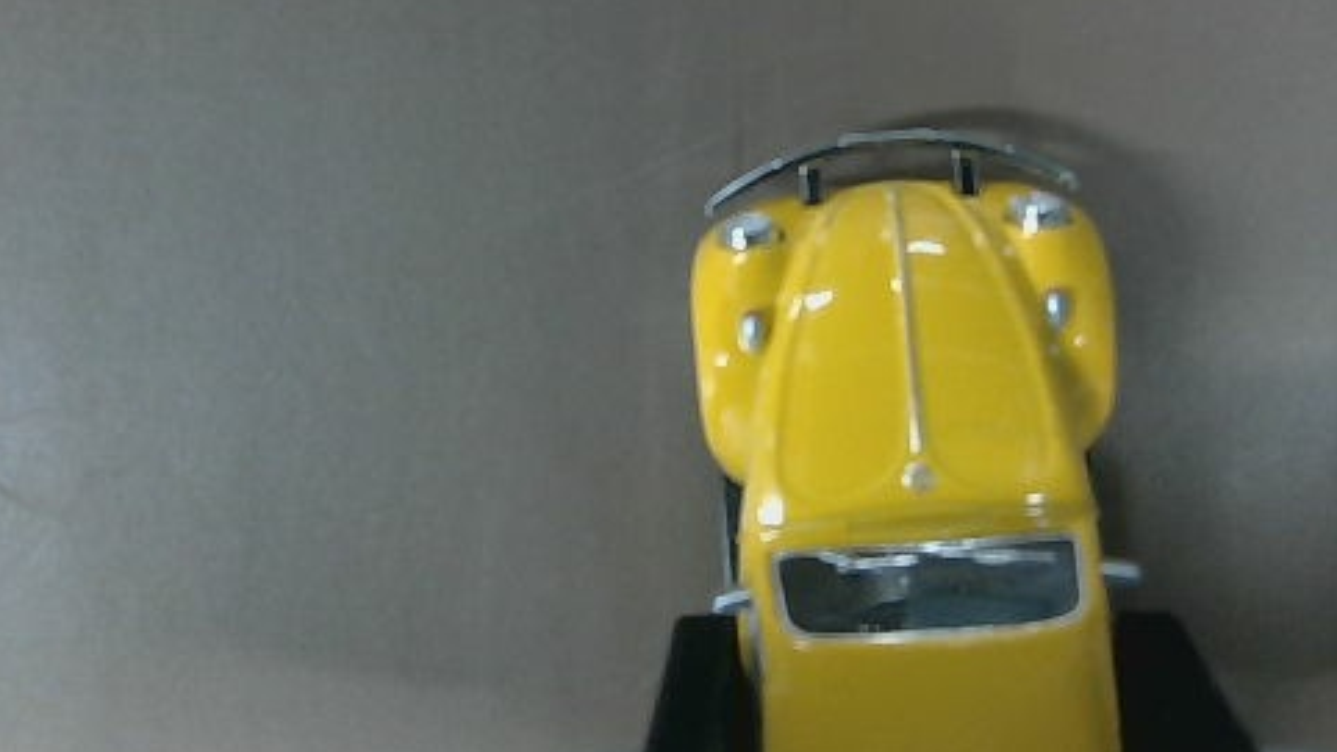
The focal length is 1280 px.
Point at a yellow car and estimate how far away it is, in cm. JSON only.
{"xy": [905, 331], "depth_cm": 13.8}
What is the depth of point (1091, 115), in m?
0.165
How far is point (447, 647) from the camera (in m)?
0.168
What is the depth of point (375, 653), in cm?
16.7
